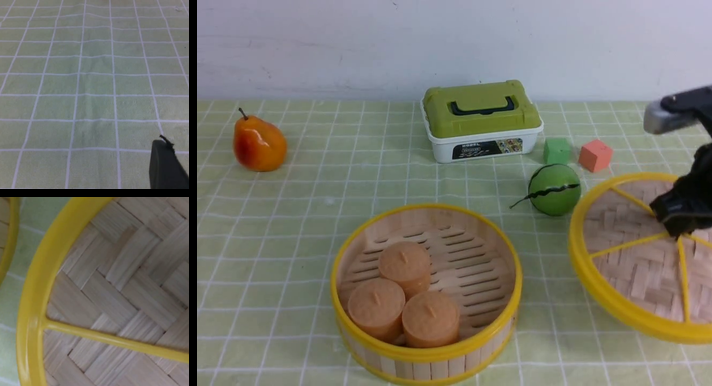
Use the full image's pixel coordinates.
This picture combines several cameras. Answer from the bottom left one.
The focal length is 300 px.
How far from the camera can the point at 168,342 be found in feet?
0.676

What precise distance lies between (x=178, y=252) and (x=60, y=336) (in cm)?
10.9

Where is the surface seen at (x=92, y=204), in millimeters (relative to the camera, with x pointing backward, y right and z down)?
(-230, -1, -66)

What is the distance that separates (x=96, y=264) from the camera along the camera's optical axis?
9.02 inches

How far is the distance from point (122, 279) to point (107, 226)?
43mm

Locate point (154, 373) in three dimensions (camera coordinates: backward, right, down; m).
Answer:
(-0.207, 0.042, 0.058)

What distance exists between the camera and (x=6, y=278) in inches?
10.71

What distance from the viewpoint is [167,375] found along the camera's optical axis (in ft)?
0.668

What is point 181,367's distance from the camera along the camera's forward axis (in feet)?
0.658

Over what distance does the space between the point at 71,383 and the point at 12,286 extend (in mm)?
101

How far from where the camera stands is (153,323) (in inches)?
8.30

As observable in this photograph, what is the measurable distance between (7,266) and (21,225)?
0.039 metres

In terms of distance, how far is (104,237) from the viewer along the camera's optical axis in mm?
229

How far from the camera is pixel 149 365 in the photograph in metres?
0.208

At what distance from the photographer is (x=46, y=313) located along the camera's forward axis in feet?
0.783

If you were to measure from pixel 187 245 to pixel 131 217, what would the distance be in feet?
0.156

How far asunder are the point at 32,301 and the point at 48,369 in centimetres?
5.4

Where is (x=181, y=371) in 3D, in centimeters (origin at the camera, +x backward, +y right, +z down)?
(-20.1, 6.0, 5.6)
